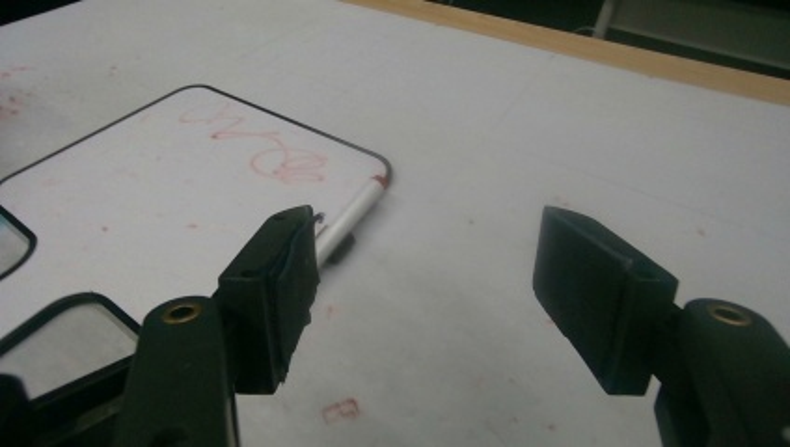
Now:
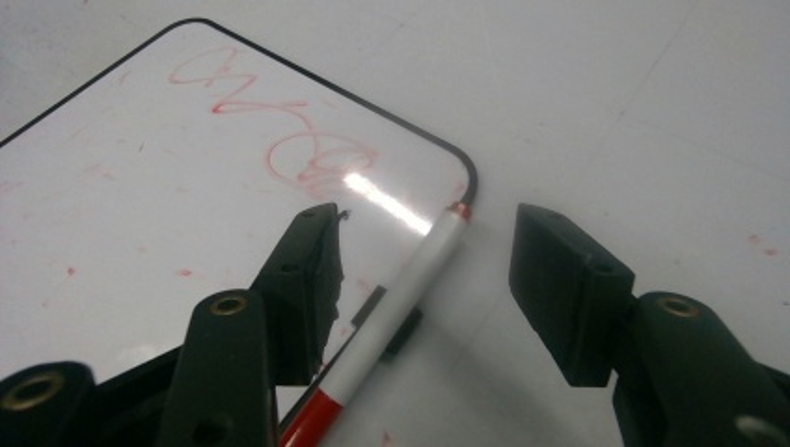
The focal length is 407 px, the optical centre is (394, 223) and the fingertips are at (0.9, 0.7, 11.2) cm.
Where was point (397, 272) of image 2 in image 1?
[339, 211]
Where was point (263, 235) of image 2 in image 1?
[249, 204]
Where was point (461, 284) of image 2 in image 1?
[379, 226]
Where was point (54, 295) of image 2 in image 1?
[92, 243]
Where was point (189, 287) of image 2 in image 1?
[196, 234]
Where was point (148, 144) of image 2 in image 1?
[162, 156]
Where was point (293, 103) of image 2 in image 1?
[270, 132]
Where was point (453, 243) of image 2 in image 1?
[374, 199]
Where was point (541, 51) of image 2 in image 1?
[436, 104]
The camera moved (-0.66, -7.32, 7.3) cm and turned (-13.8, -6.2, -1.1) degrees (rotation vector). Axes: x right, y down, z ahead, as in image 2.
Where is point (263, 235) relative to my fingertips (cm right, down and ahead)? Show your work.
Match in image 1: (249, 204)
Lens distortion: small
Corrected for the turn = (249, 204) rotated by (13.8, 6.2, 1.1) degrees = (294, 102)
Shift in y = 102 - 235 = -133 px
Pixels from centre = 102 - 223 = -121 px
Depth = (focal length * move down - pixels from centre * move ahead) / shift = (407 * (-7.32) - (-121) * 7.3) / (-133) = (-2979.24 - (-883.3)) / (-133) = -2095.94 / (-133) = 15.8 cm
Right of the camera = (x - centre x) * depth / focal length = (263 - 394) * 15.8 / 407 = -5.1 cm
Down from the camera = (y - centre y) * depth / focal length = (235 - 223) * 15.8 / 407 = 0.5 cm
From the fingertips = (right, down, depth) - fingertips = (-5.1, 0.5, 15.8) - (0.9, 0.7, 11.2) = (-6.0, -0.2, 4.6) cm
Is that point where the fingertips would close? no
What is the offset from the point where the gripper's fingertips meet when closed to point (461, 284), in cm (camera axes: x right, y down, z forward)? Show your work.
Match in image 1: (379, 226)
Lens distortion: small
Corrected for the turn = (379, 226) rotated by (13.8, 6.2, 1.1) degrees = (424, 126)
Shift in y = 126 - 284 = -158 px
Pixels from centre = 126 - 223 = -97 px
Depth = (focal length * move down - pixels from centre * move ahead) / shift = (407 * (-7.32) - (-97) * 7.3) / (-158) = (-2979.24 - (-708.1)) / (-158) = -2271.14 / (-158) = 14.4 cm
Right of the camera = (x - centre x) * depth / focal length = (461 - 394) * 14.4 / 407 = 2.4 cm
Down from the camera = (y - centre y) * depth / focal length = (284 - 223) * 14.4 / 407 = 2.2 cm
From the fingertips = (right, down, depth) - fingertips = (2.4, 2.2, 14.4) - (0.9, 0.7, 11.2) = (1.5, 1.5, 3.2) cm
Is that point where the fingertips would close? no
